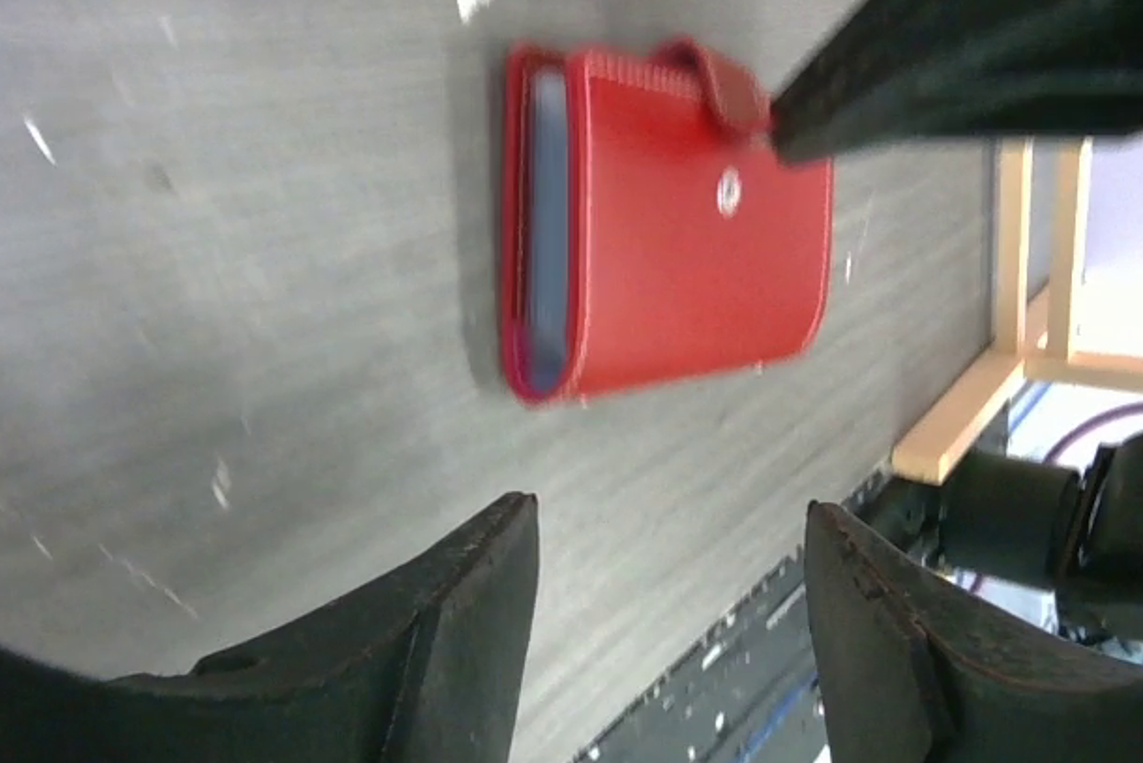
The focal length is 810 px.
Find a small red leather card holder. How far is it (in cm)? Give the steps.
Location: (667, 229)
Edges: (666, 45), (666, 381)
Size in the image = 381 − 45 = 336 px
Actual size ≈ 7.9 cm
Distance from the camera = focal length × actual size ÷ size in the image = 810 × 7.9 ÷ 336 = 19.0 cm
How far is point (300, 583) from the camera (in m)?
0.152
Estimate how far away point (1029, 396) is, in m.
0.483
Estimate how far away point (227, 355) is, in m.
0.135
